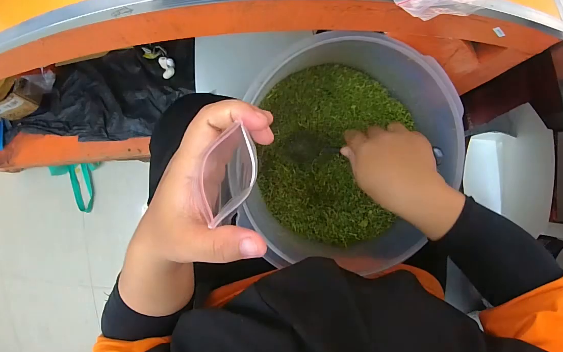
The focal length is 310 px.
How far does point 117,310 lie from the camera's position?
0.26 m

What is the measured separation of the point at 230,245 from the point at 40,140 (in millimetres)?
1126

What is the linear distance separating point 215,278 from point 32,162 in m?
0.99

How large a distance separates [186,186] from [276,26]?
0.15 metres

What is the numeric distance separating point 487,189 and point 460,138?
1.065ft

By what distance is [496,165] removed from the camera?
551mm

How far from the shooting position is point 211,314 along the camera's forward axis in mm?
235

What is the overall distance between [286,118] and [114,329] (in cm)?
33.8

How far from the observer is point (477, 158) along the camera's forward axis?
1.739 ft

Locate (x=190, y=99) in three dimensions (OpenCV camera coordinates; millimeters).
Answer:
(-267, -224, 880)

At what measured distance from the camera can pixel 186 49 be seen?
86.6 centimetres

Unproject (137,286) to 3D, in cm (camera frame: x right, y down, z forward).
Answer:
(-11.5, 8.9, 22.1)

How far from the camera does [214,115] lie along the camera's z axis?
0.17 metres

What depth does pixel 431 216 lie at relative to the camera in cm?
25.6

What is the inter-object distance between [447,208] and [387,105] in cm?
18.0

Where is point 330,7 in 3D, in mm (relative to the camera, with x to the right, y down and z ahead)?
(39, -134, 222)

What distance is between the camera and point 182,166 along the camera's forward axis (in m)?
0.17

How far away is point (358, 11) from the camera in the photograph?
22.9 cm
